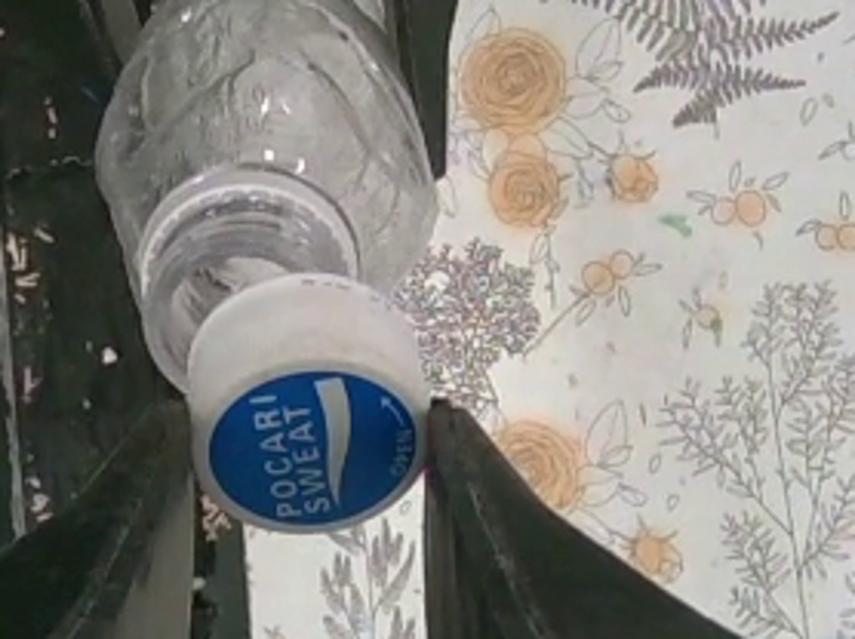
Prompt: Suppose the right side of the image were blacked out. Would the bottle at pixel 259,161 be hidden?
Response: No.

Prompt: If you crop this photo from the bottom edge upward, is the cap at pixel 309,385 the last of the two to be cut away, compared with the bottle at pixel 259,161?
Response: No.

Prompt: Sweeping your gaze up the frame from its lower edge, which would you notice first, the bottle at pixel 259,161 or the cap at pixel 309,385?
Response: The cap.

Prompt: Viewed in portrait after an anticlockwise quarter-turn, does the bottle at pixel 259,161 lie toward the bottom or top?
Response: Bottom.

